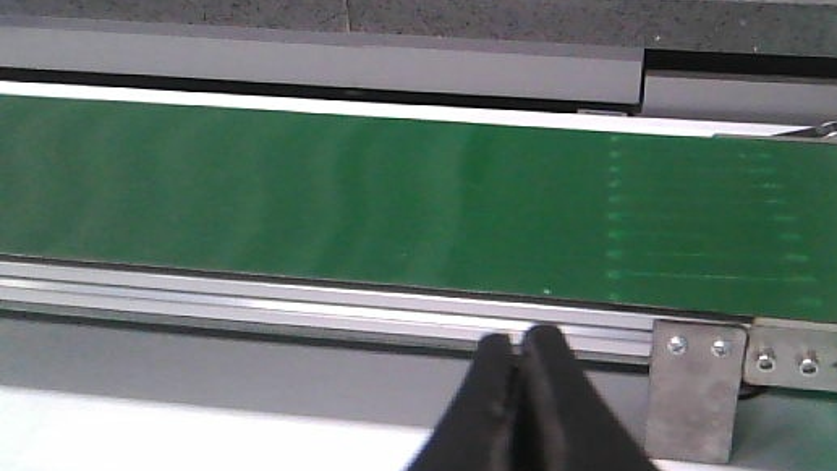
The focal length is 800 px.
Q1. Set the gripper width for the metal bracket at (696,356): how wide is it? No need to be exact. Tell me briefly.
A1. Something like 3 centimetres.

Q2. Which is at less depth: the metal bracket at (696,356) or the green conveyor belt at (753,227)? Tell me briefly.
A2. The metal bracket, by the look of it.

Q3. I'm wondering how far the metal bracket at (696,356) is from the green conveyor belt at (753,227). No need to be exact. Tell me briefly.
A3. Roughly 8 centimetres in a straight line.

